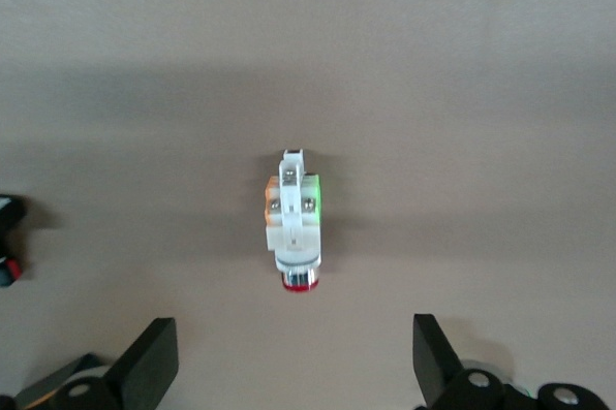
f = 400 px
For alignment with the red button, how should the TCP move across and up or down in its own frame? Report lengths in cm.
Left 0.4 cm, then up 3.2 cm.
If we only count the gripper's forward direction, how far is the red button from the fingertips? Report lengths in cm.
About 6.0 cm.
